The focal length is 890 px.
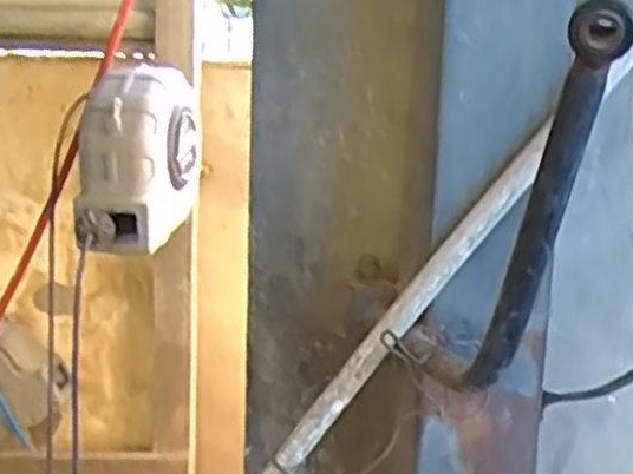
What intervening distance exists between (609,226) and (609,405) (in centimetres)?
17.0

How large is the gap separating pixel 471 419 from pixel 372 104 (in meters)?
0.279

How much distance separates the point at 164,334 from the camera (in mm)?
1764

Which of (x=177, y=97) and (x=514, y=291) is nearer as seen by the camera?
(x=514, y=291)

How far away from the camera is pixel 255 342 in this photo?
80.8 centimetres

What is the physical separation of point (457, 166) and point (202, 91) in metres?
1.285

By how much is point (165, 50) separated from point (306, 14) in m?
1.072

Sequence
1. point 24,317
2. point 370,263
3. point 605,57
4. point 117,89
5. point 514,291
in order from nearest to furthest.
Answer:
point 605,57 < point 514,291 < point 370,263 < point 117,89 < point 24,317

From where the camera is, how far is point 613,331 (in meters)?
0.813

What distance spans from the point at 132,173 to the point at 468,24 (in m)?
0.889

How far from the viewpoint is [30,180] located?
1931 millimetres

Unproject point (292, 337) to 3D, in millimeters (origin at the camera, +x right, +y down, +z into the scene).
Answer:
(-22, 91, 806)

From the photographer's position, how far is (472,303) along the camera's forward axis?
687 mm

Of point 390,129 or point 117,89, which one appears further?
point 117,89

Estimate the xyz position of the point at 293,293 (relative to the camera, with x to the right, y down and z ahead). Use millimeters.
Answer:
(-21, 50, 799)

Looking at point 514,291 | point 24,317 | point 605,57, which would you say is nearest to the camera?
point 605,57

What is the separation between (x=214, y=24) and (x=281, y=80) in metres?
1.125

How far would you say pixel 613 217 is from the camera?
0.799 meters

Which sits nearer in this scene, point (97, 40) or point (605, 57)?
point (605, 57)

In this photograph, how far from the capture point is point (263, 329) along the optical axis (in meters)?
0.803

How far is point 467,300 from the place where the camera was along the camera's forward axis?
0.685 m

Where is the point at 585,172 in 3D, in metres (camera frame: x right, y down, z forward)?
(0.238, -0.057, 0.794)

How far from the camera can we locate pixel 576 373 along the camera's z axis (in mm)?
814
